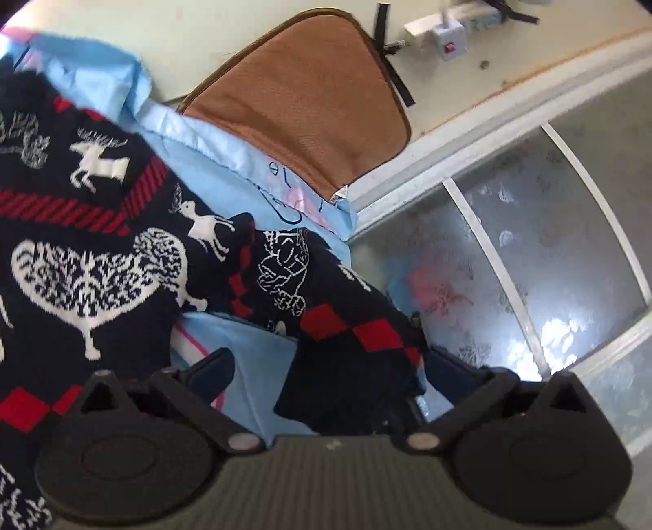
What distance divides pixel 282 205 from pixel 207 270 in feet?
0.68

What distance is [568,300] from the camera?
0.44m

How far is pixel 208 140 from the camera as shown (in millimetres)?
312

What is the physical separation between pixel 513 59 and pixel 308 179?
1.573 ft

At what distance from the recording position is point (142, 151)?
19.8 centimetres

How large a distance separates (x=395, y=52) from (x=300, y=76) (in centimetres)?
15.0

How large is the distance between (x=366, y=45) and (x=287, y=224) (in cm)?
26.9

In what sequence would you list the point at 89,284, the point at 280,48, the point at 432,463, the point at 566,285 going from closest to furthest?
the point at 432,463
the point at 89,284
the point at 280,48
the point at 566,285

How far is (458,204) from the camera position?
1.836ft

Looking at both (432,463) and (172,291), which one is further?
(172,291)

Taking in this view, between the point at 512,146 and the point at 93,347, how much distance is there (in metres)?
0.70

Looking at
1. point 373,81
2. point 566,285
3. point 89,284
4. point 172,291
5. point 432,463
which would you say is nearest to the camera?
point 432,463

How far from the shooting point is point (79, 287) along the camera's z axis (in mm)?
121

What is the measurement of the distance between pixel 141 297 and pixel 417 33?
0.42m

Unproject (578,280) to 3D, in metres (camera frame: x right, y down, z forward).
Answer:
(0.456, 0.002, 0.431)

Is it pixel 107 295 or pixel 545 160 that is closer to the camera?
pixel 107 295

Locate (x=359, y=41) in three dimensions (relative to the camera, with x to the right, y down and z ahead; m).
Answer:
(0.033, -0.306, 0.301)

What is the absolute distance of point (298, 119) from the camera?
1.299 feet

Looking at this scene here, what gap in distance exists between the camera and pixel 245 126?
0.37 m

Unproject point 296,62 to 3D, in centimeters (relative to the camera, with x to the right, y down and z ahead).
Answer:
(-4.6, -26.9, 30.5)

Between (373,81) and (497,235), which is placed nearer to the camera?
(373,81)

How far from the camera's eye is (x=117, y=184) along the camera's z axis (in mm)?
167

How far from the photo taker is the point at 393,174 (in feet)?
1.88
